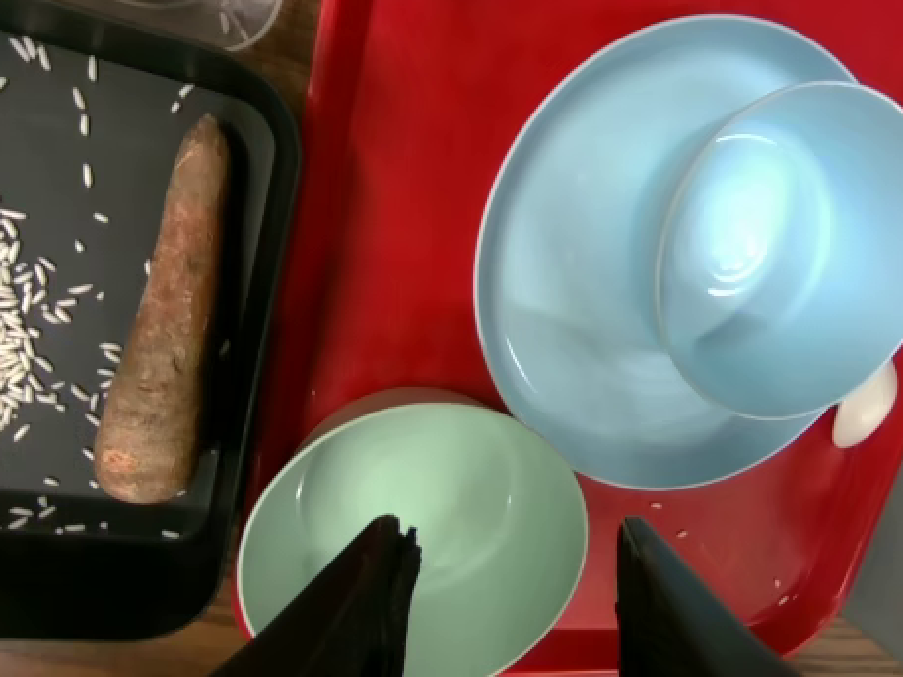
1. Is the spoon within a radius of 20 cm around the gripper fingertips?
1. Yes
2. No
2. No
